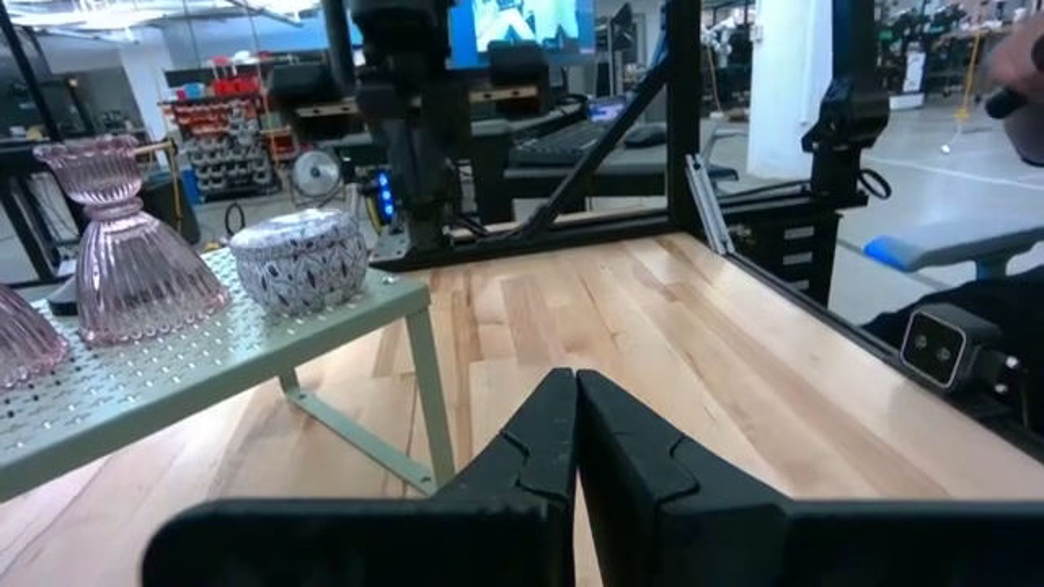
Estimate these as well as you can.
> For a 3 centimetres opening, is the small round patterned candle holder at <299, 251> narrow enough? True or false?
false
